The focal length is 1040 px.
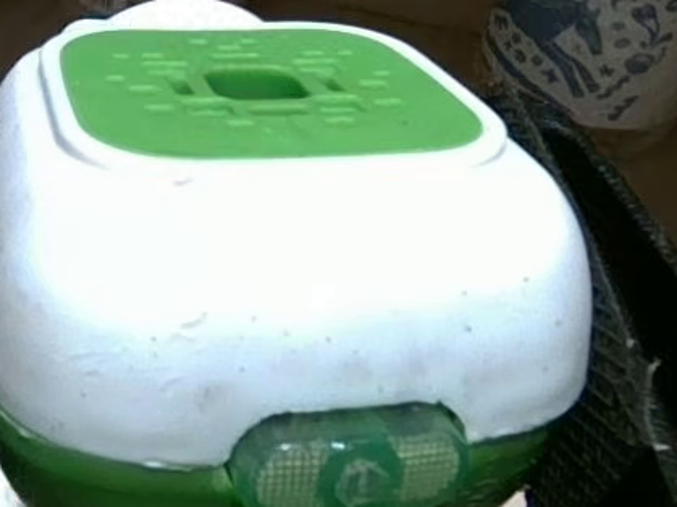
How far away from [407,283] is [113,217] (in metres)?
0.021

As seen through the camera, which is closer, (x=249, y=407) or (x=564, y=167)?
(x=249, y=407)

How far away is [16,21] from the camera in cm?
37.4

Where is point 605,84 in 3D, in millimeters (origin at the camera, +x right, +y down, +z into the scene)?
(80, -53, 336)

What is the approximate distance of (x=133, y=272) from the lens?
0.072m

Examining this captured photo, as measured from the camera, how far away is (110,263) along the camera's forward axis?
0.072 m

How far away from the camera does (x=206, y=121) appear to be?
0.274 feet

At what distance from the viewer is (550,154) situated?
0.107 meters

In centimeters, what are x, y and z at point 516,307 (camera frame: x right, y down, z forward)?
(1.2, 0.4, 8.0)

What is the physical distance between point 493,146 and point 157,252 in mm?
30

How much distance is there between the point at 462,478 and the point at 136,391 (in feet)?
0.080

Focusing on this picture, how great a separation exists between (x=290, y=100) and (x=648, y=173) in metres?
0.302

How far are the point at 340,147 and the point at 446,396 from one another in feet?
0.067

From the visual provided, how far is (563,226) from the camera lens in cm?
8.5

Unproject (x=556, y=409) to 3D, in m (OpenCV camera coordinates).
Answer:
(0.016, 0.012, 0.085)

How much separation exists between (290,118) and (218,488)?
30 millimetres

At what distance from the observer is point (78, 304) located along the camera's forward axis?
71 mm

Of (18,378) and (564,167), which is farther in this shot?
(564,167)

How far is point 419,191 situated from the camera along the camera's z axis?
81 mm

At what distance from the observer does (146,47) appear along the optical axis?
0.095 meters
